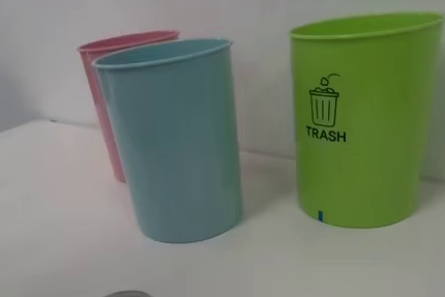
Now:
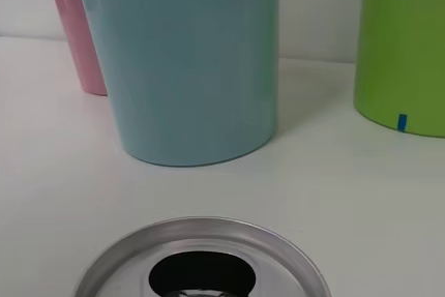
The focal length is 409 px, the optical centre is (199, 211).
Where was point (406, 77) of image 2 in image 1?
[318, 188]
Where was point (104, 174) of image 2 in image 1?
[125, 246]
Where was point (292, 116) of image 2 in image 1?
[254, 206]
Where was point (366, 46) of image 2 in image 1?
[297, 165]
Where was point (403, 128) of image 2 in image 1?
[321, 220]
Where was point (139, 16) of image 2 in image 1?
[147, 158]
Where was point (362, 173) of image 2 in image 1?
[285, 251]
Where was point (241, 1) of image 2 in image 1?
[207, 149]
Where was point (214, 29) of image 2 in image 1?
[191, 165]
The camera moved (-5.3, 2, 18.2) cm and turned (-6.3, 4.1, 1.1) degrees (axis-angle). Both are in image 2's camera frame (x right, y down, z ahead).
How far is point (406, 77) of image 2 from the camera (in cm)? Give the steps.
Same point in image 1: (318, 188)
Lens distortion: small
With the camera's turn undone = (318, 188) rotated by (6.3, -4.1, -1.1) degrees = (287, 141)
Shift in x = 287 − 406 = -119 px
Pixels from centre = 287 − 199 = 88 px
Depth = (focal length × move right − pixels from centre × move ahead) / shift = (409 × (-5.3) − 88 × 18.2) / (-119) = (-2167.7 − 1601.6) / (-119) = -3769.3 / (-119) = 31.7 cm
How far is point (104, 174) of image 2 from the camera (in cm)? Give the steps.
Same point in image 1: (125, 246)
Lens distortion: small
With the camera's turn undone = (125, 246) rotated by (6.3, -4.1, -1.1) degrees = (95, 203)
Shift in y = 203 − 174 = 29 px
Pixels from centre = 203 − 211 = -8 px
Depth = (focal length × move down − pixels from centre × move ahead) / shift = (409 × 2 − (-8) × 18.2) / 29 = (818 − (-145.6)) / 29 = 963.6 / 29 = 33.2 cm
